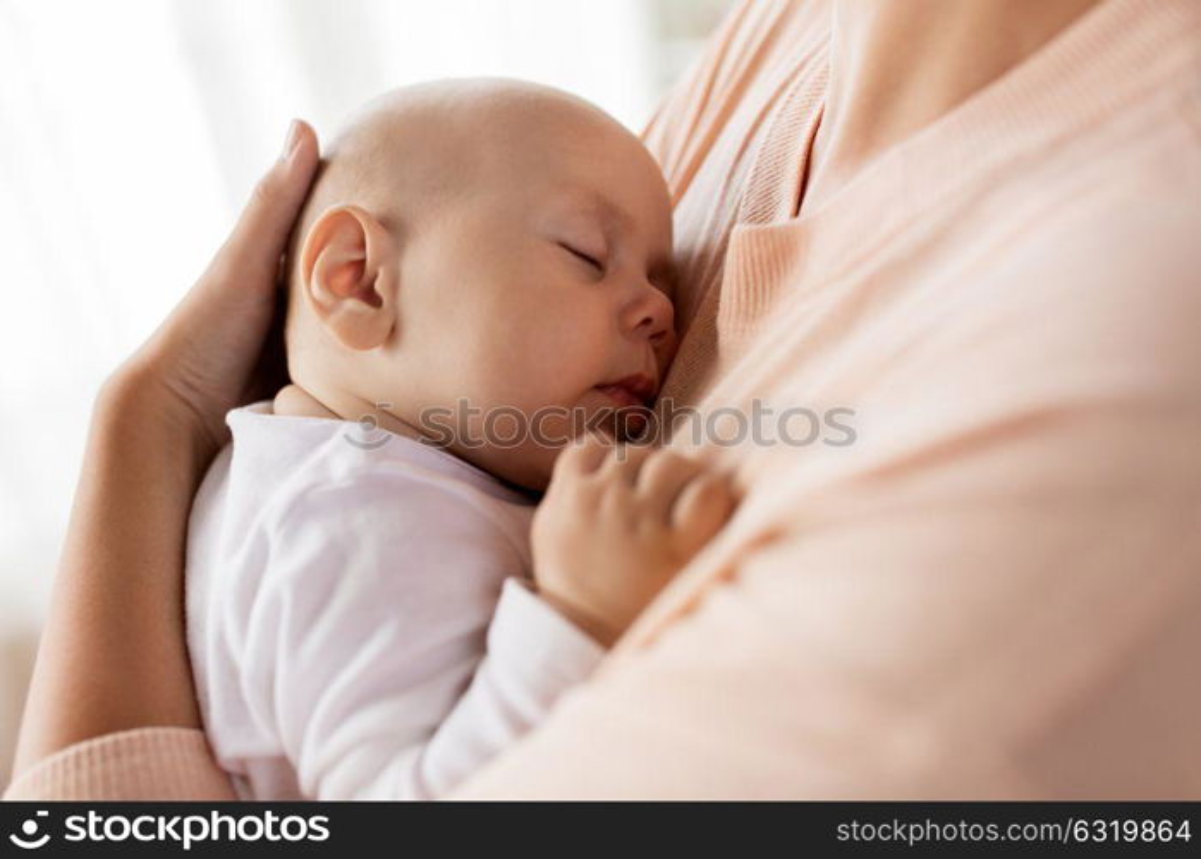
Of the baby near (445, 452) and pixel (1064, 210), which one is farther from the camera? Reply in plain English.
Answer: I'd go with the baby near (445, 452).
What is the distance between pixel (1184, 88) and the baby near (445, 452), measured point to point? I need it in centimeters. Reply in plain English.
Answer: 27.9 cm or so.
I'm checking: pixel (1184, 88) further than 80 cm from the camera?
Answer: no
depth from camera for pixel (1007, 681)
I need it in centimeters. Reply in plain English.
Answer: Pixel (1007, 681) sits about 47.8 cm away.
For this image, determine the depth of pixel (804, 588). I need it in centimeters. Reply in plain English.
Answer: Pixel (804, 588) sits about 49.6 cm away.
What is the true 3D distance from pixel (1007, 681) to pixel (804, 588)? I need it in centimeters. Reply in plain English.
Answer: About 5.5 cm, straight-line.
